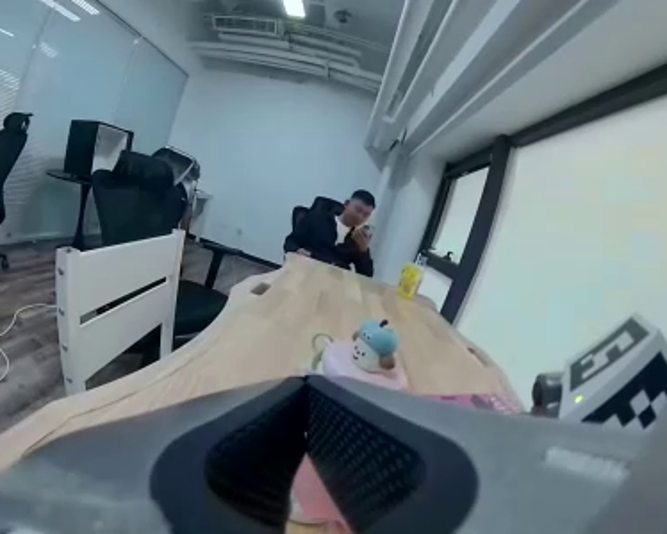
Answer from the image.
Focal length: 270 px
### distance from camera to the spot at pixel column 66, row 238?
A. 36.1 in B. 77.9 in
B

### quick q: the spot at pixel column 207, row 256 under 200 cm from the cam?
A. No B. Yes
A

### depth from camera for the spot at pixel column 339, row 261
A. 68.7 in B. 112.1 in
A

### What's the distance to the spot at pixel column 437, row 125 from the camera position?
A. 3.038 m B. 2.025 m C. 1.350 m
B

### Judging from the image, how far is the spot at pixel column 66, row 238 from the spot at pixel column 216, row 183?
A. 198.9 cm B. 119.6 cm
A

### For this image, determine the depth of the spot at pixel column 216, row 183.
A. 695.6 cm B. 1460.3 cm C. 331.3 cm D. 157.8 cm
C

